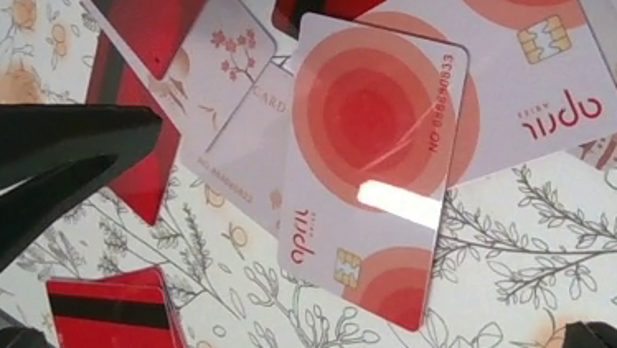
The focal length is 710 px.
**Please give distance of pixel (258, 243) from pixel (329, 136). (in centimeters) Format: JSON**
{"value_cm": 5.3}

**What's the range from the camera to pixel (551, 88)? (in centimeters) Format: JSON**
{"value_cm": 17.1}

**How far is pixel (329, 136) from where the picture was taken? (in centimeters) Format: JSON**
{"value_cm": 21.4}

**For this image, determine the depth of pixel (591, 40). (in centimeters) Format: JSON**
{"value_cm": 16.2}

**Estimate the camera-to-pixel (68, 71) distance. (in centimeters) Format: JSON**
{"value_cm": 29.0}

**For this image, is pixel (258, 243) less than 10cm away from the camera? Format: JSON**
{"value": false}

